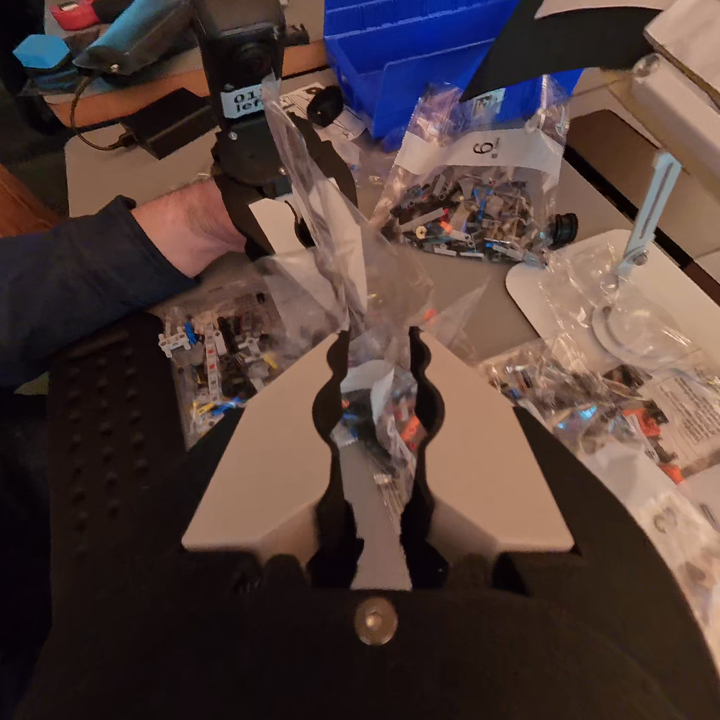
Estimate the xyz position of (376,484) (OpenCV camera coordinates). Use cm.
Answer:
(1.4, 9.9, 28.3)

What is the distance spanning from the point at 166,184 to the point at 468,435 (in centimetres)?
52.8

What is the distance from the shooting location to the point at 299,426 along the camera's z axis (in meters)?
0.088

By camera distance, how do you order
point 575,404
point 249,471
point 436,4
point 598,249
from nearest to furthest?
point 249,471 → point 575,404 → point 598,249 → point 436,4

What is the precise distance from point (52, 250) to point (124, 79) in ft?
1.206

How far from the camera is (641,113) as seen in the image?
22.5 centimetres

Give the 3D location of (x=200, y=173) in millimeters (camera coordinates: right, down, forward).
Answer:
(-200, -234, 478)

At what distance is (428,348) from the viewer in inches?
4.66

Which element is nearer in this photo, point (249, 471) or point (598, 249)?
point (249, 471)

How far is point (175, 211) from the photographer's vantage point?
324mm

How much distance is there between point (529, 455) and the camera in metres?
0.078

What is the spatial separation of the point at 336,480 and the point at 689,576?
288 millimetres

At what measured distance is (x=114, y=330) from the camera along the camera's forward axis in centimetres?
35.0

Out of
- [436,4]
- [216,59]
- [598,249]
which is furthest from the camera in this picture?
[436,4]

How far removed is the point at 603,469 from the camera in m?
0.239

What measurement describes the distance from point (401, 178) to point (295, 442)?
403mm

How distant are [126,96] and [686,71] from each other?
629mm

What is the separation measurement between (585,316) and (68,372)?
0.471 metres

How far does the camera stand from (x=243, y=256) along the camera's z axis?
15.91 inches

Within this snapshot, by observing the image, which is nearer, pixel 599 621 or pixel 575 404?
pixel 599 621

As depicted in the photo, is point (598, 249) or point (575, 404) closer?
point (575, 404)

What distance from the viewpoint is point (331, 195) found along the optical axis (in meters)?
0.199

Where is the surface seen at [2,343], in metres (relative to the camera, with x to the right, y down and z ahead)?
(-0.293, -0.012, 0.316)
